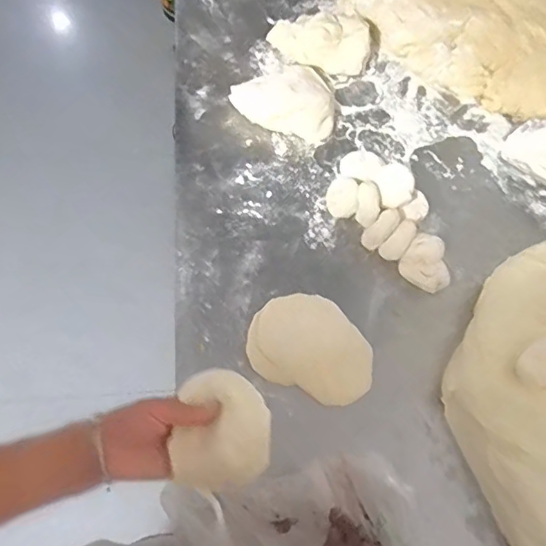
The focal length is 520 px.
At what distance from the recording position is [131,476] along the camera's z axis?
0.468m

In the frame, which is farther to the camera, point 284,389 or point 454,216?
point 454,216

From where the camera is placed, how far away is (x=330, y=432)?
63.5cm

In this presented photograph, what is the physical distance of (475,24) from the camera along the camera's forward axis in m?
0.896

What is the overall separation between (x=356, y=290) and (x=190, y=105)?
16.38 inches

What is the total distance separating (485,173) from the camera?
2.713 ft

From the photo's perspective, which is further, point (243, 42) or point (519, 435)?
point (243, 42)

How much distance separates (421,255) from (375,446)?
0.873ft

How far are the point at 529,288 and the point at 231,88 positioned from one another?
558mm

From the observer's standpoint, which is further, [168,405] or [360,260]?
[360,260]

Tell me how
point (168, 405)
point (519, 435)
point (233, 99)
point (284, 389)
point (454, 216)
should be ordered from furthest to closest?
1. point (233, 99)
2. point (454, 216)
3. point (284, 389)
4. point (519, 435)
5. point (168, 405)

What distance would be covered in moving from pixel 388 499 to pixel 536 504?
0.161 m

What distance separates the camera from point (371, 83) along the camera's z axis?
2.995 ft

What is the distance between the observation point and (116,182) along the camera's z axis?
2.146 meters

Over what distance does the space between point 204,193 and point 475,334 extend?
0.425m

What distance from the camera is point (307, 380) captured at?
0.672 meters

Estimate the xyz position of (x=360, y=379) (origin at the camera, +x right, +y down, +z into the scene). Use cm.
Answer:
(11.4, 13.9, 67.3)

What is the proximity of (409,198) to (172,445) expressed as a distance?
477 mm

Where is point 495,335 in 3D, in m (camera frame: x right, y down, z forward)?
(0.267, 0.075, 0.621)

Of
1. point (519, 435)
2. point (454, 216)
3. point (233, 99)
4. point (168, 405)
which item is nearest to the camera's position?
point (168, 405)

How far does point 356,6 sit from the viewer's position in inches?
36.92

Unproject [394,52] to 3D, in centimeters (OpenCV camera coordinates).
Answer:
(21.7, -39.5, 92.8)

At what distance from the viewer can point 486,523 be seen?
1.969 feet
